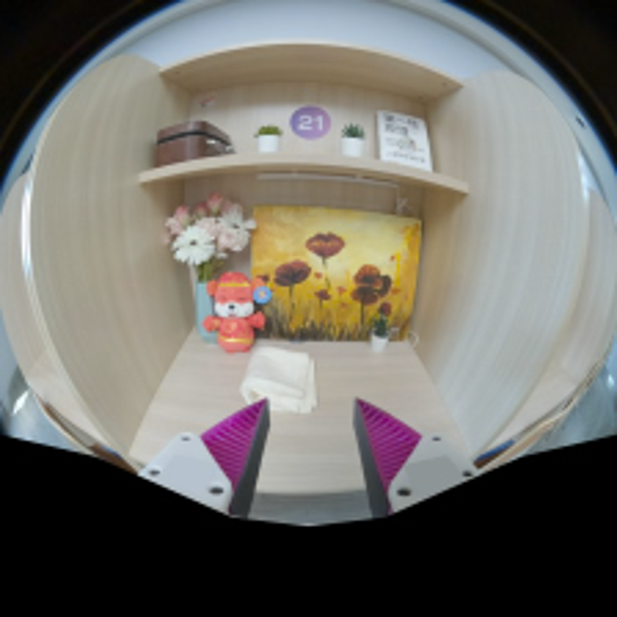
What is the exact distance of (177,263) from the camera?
0.64m

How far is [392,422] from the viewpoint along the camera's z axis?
116 mm

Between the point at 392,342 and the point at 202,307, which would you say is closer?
the point at 202,307

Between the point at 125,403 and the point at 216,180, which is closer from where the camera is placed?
the point at 125,403

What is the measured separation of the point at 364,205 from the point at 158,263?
594 millimetres

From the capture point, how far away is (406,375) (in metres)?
0.61

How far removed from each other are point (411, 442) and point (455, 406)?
0.51m

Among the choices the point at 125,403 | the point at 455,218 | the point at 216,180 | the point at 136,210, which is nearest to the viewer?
the point at 125,403

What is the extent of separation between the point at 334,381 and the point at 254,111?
2.596ft

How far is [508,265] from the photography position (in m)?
0.32

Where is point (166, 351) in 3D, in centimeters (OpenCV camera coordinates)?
(-39.9, 12.2, 58.3)

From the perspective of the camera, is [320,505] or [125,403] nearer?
[125,403]

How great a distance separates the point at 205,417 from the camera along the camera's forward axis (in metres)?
0.46

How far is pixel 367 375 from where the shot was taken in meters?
0.61

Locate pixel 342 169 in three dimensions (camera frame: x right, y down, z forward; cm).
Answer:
(7.2, -29.5, 45.0)

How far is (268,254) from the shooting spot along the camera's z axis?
2.158ft

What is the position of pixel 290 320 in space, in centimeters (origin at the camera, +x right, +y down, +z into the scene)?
(-5.5, 3.9, 71.5)

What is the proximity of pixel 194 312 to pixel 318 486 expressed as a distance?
673 millimetres

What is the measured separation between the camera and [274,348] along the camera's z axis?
62.3 cm

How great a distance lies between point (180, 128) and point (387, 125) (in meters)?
0.52

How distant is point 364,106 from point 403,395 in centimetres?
81.7

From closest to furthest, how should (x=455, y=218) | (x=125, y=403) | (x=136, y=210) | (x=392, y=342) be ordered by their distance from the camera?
(x=125, y=403) < (x=136, y=210) < (x=455, y=218) < (x=392, y=342)

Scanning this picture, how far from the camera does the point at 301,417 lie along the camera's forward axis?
49.3cm
